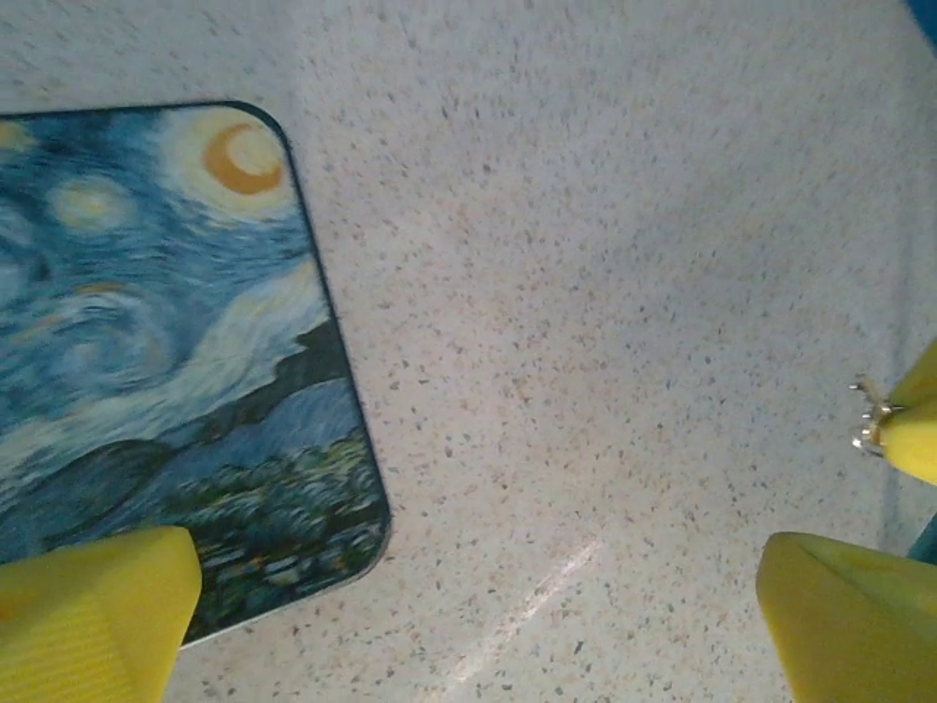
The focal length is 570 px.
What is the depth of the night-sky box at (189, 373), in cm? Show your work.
True size ~ 13.0 cm
Edges: (178, 105), (200, 641)
Size in the image = sqrt((200 - 178)**2 + (641 - 105)**2) = 536 px
Depth = focal length * true size / size in the image = 570 * 13.0 / 536 = 13.8 cm
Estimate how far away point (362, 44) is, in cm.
25.4
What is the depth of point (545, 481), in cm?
24.2
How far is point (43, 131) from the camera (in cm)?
13.3
